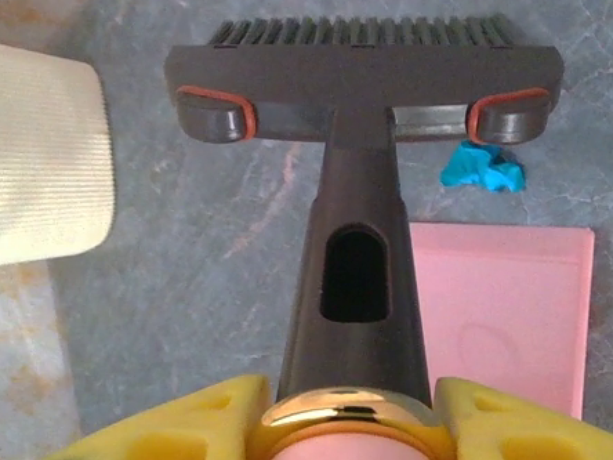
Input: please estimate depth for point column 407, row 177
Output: 296 mm
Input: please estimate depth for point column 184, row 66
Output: 198 mm
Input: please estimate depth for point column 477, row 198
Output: 266 mm
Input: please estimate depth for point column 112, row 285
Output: 577 mm
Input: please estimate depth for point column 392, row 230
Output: 110 mm
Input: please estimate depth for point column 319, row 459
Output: 68 mm
